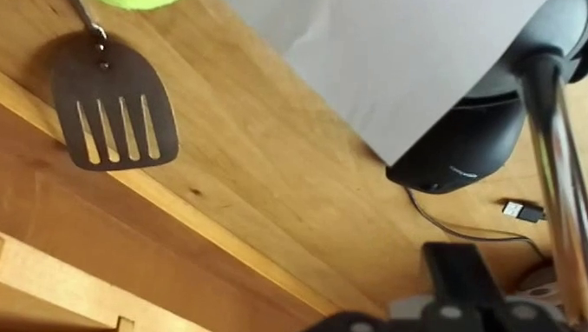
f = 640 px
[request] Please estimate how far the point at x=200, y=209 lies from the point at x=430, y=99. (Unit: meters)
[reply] 0.343 metres
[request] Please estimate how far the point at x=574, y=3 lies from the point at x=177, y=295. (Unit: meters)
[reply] 0.392 metres
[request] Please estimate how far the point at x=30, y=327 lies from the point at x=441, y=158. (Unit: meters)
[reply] 0.241 metres
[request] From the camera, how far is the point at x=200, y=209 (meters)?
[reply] 0.497 metres
